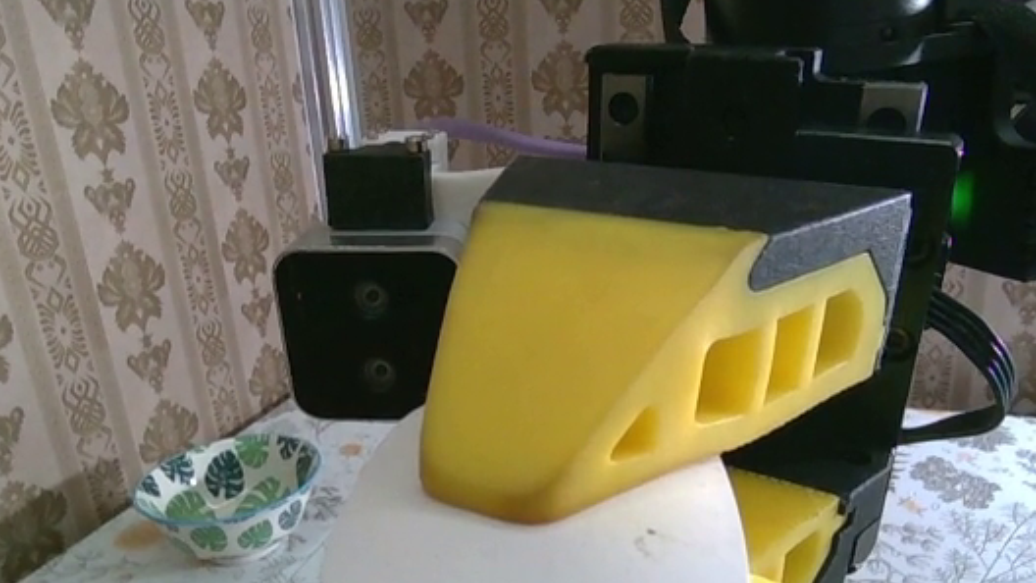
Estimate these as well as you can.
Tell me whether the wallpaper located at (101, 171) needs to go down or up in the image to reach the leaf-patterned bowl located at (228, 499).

Down

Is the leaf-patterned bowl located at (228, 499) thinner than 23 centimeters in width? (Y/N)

Y

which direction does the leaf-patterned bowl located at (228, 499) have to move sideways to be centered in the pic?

Right

